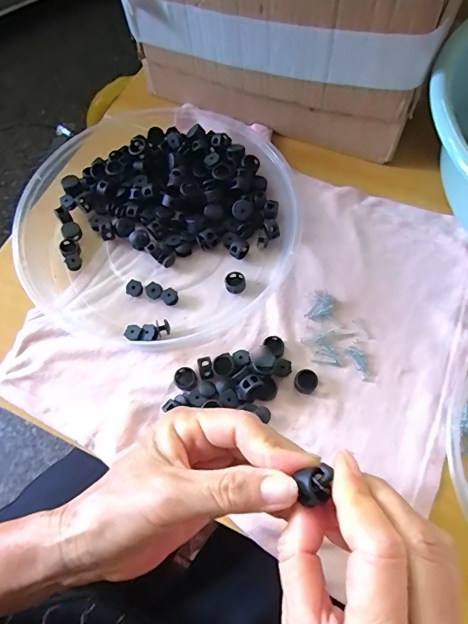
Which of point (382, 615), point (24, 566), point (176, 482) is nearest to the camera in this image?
point (382, 615)

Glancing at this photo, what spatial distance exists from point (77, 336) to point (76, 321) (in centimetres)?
1.4

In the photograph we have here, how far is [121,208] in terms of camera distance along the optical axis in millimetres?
385

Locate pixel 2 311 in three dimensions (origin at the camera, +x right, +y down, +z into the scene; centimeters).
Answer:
(-20.1, 0.0, 37.1)

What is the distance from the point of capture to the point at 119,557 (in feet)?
0.703

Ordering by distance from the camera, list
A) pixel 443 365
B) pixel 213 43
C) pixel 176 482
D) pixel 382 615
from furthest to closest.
1. pixel 213 43
2. pixel 443 365
3. pixel 176 482
4. pixel 382 615

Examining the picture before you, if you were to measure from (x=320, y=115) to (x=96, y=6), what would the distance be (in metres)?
1.249

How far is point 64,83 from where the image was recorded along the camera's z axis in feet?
4.484

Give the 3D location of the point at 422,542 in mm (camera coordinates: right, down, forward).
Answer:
(72, 88, 164)

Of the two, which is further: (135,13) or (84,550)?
(135,13)

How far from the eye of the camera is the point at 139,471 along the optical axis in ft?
0.709

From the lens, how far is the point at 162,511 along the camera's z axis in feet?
0.653

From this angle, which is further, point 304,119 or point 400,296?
point 304,119

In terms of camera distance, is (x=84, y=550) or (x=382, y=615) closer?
(x=382, y=615)

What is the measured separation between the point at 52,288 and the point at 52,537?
213mm

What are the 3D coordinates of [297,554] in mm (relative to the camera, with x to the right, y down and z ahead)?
(28, 109, 191)

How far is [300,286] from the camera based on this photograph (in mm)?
359

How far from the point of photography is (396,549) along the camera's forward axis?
0.526 ft

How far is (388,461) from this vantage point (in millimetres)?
301

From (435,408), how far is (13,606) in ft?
0.973

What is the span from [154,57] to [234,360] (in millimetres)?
303

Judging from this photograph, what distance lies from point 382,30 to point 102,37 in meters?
1.318

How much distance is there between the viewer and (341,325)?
13.53 inches
